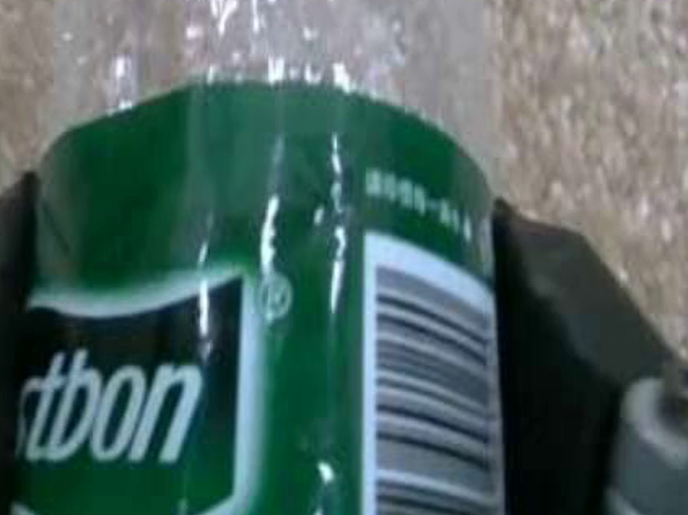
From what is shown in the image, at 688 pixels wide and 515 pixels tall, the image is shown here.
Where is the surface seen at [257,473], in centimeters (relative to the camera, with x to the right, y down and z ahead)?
(-0.8, 1.6, 7.7)

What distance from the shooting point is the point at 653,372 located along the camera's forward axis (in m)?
0.092

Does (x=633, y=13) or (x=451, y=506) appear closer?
(x=451, y=506)

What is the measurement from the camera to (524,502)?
0.106 meters

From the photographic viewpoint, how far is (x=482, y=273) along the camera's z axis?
0.101m

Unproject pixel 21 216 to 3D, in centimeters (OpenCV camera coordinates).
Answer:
(-4.2, -0.4, 9.8)

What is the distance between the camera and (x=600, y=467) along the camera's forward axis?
0.093 meters

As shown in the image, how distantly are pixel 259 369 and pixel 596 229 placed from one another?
0.089 m

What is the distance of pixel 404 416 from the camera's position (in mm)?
84

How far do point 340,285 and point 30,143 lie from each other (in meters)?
0.071

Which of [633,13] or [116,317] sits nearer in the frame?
[116,317]

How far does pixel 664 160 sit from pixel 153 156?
0.351ft

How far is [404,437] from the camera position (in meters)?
0.084

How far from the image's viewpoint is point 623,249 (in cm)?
15.2

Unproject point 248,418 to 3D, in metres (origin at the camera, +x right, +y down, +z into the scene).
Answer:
(-0.010, 0.012, 0.078)

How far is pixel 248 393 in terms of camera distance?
78 millimetres

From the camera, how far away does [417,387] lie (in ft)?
0.284

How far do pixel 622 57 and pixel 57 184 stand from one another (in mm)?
113

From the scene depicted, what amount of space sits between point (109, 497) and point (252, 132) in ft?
0.107

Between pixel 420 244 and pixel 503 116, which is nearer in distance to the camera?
pixel 420 244

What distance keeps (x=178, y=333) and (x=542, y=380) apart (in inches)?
1.75
